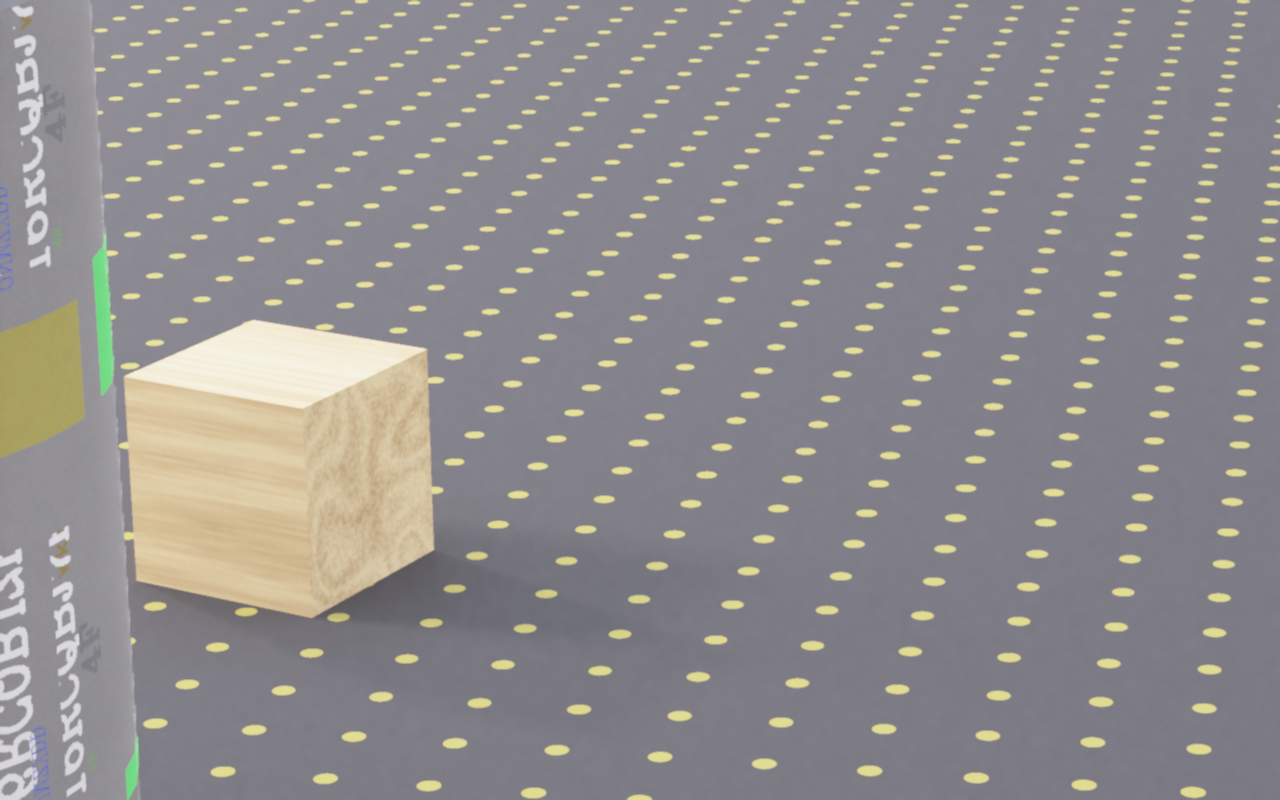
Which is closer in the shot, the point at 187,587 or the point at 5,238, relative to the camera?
the point at 5,238

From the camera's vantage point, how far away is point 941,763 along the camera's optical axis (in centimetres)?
61.4

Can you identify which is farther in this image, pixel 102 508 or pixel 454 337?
pixel 454 337

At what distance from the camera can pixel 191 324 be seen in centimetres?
86.1

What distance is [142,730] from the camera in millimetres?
632

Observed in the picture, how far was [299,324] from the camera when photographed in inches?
33.83

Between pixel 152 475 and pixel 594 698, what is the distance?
104 millimetres

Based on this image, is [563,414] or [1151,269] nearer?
[563,414]

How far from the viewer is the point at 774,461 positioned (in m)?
0.761

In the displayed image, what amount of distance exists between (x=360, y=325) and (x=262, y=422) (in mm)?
185

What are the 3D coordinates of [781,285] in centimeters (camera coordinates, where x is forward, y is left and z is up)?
(88.4, -3.4, 2.8)

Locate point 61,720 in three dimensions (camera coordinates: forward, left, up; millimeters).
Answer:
(486, 77, -42)

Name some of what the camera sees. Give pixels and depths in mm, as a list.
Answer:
- cube [280,466]: 675 mm

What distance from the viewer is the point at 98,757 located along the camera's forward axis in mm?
495

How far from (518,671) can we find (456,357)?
188 millimetres

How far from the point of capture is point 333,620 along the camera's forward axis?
680 millimetres

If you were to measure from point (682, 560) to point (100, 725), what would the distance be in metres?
0.227

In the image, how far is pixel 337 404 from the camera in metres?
0.678
